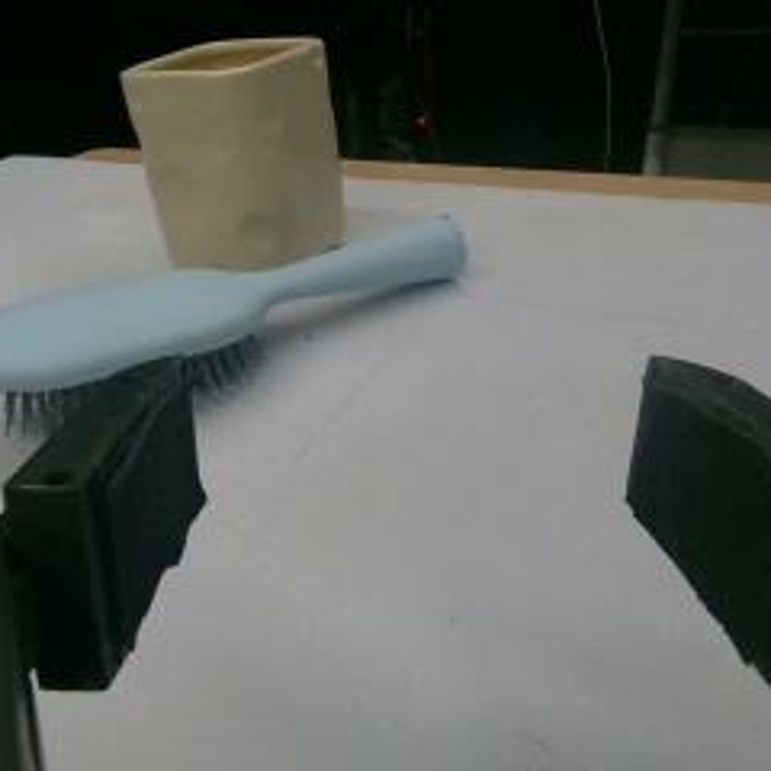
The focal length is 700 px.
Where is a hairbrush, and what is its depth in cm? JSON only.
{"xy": [162, 322], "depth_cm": 25.9}
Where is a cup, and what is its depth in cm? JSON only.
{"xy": [242, 152], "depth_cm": 31.3}
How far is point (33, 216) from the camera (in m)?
0.51
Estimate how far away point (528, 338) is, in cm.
29.3
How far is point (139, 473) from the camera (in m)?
0.08
